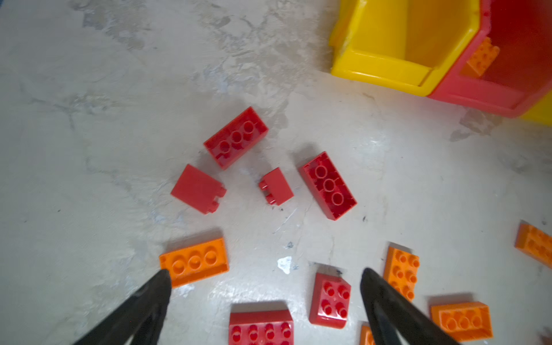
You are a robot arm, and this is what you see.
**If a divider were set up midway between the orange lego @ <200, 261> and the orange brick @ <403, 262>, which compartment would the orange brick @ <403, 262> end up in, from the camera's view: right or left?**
right

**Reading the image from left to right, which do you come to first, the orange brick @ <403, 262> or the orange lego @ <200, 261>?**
the orange lego

